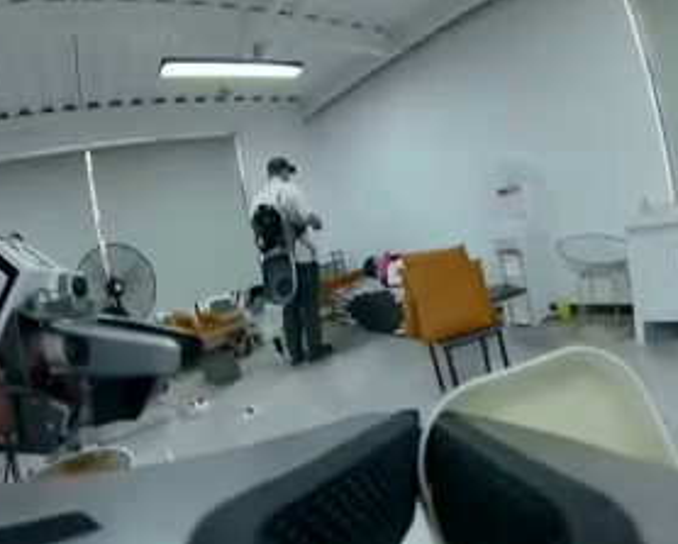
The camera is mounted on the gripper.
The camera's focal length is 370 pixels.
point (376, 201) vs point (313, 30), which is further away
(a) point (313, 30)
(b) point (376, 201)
b
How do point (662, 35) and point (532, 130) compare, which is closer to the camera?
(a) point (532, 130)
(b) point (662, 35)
b
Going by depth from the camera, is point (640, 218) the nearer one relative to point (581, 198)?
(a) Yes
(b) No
a
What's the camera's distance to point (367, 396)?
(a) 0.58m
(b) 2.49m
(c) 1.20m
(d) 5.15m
b
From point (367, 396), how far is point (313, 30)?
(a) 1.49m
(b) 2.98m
b
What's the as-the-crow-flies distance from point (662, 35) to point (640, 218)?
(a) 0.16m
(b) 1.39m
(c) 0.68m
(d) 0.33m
b
